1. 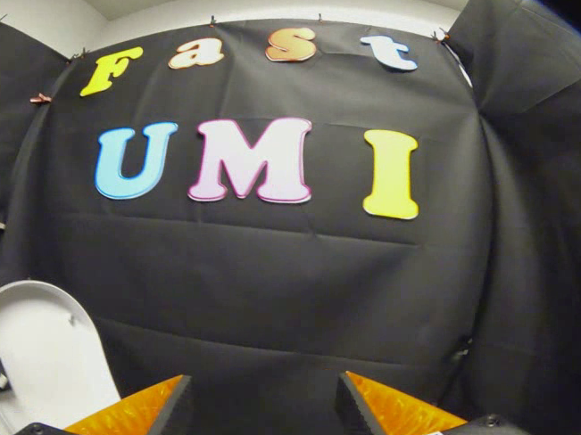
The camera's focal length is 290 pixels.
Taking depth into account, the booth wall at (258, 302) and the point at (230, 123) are 667 mm apart.
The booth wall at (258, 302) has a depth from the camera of 740 mm.
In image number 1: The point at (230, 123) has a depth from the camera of 934 mm.
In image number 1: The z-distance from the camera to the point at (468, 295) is 721 mm.
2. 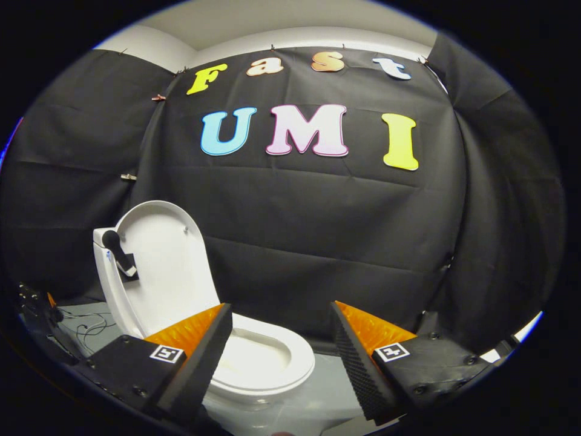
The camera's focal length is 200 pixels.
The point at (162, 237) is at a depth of 478 mm.
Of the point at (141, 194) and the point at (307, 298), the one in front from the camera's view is the point at (307, 298).
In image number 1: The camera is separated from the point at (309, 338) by 704 mm.
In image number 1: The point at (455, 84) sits 977 mm from the camera.
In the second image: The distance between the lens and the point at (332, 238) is 761 mm.
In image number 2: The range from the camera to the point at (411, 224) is 693 mm.
